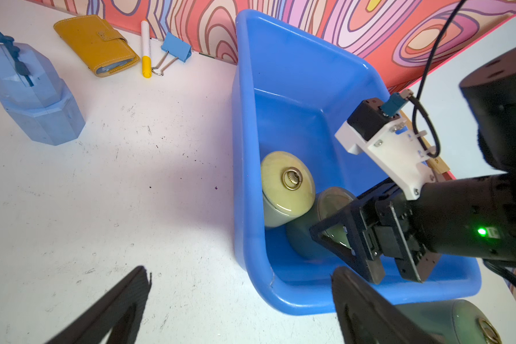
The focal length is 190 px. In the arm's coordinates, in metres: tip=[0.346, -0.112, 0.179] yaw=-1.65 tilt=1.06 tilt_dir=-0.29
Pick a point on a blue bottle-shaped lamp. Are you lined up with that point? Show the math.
Blue bottle-shaped lamp: at (18, 74)
Spot straight below the gripper: (189, 288)
Error right in the image: about -0.188 m
Error up in the image: about 0.152 m
Image right, in the arm's axes = (cos(yaw), sin(yaw)) = (cos(-1.65), sin(-1.65)) = (-0.079, -0.997)
Image up, in the arm's axes = (-sin(yaw), cos(yaw)) = (0.997, -0.079)
Move = error right * image right + error up * image up = -0.188 * (-0.079, -0.997) + 0.152 * (0.997, -0.079) = (0.166, 0.175) m
Goal = tip + move = (0.346, -0.112) + (0.166, 0.175) = (0.512, 0.063) m
Length of the move = sqrt(0.166^2 + 0.175^2) = 0.241 m
Lined up (within 0.02 m)? 0.241 >= 0.02, so no
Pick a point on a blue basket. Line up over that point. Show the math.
Blue basket: at (301, 84)
Spot straight below the gripper: (189, 288)
Error right in the image: about 0.182 m
Error up in the image: about 0.361 m
Image right, in the arm's axes = (cos(yaw), sin(yaw)) = (cos(-1.65), sin(-1.65)) = (-0.079, -0.997)
Image up, in the arm's axes = (-sin(yaw), cos(yaw)) = (0.997, -0.079)
Move = error right * image right + error up * image up = 0.182 * (-0.079, -0.997) + 0.361 * (0.997, -0.079) = (0.346, -0.210) m
Goal = tip + move = (0.346, -0.112) + (0.346, -0.210) = (0.692, -0.322) m
Length of the move = sqrt(0.346^2 + (-0.210)^2) = 0.405 m
Lined up to begin with (within 0.02 m)? 0.405 >= 0.02, so no
